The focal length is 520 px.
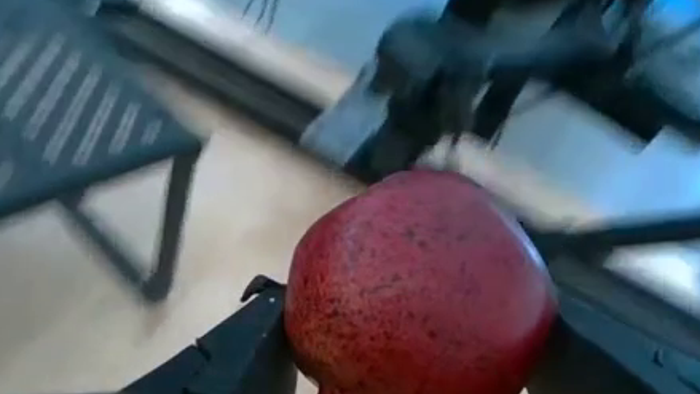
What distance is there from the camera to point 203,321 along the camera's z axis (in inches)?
13.04

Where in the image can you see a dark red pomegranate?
(416,308)

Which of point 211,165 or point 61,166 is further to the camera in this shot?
point 211,165

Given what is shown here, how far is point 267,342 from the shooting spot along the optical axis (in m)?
0.079

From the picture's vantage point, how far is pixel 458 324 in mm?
77

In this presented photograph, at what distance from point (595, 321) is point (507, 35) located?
1.335 ft

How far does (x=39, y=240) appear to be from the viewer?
33.6cm

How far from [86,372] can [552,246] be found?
35.8cm

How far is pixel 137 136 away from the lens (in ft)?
0.772

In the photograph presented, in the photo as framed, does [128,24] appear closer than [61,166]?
No

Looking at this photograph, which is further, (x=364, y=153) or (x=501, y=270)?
(x=364, y=153)

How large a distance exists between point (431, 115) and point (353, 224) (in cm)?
35.6

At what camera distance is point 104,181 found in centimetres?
21.8

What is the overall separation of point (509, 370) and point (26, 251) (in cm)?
33.8

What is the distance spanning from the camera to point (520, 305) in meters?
0.081

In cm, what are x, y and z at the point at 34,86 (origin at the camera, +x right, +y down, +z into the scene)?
(-14.3, -5.0, 23.6)

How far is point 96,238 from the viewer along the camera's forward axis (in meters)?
0.350

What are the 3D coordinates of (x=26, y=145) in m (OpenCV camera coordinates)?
(-0.131, -0.021, 0.210)
